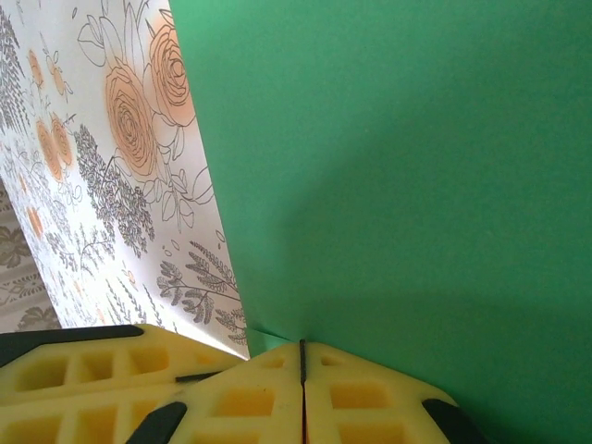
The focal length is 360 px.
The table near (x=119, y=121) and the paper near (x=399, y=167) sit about twelve centimetres from each other.
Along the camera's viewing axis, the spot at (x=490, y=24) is four centimetres out.
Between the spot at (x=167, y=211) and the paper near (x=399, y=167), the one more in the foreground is the paper near (x=399, y=167).
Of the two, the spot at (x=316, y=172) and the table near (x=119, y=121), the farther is the table near (x=119, y=121).
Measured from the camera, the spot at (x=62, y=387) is eight centimetres away.
